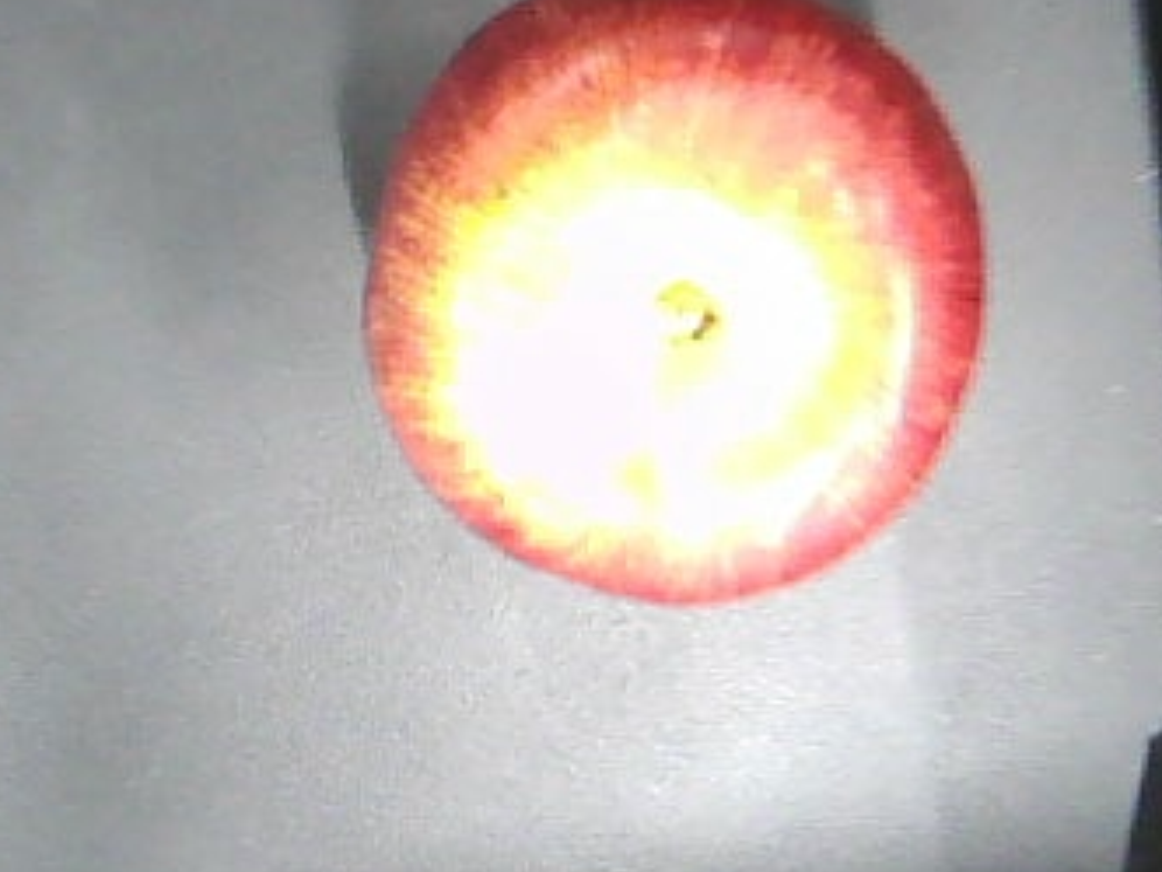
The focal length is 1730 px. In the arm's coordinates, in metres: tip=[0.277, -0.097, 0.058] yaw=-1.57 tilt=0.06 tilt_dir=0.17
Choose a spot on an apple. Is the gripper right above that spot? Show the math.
Apple: at (673, 278)
Going straight down, the gripper lands at: (534, 460)
Error right in the image ≈ 0.014 m
Error up in the image ≈ 0.021 m
Image right, in the arm's axes = (cos(yaw), sin(yaw)) = (cos(-1.57), sin(-1.57)) = (0.001, -1.000)
Image up, in the arm's axes = (-sin(yaw), cos(yaw)) = (1.000, 0.001)
Move = error right * image right + error up * image up = 0.014 * (0.001, -1.000) + 0.021 * (1.000, 0.001) = (0.021, -0.014) m
Goal = tip + move = (0.277, -0.097) + (0.021, -0.014) = (0.298, -0.111) m
Length of the move = sqrt(0.021^2 + (-0.014)^2) = 0.025 m
Lined up (within 0.02 m)? 0.025 >= 0.02, so no
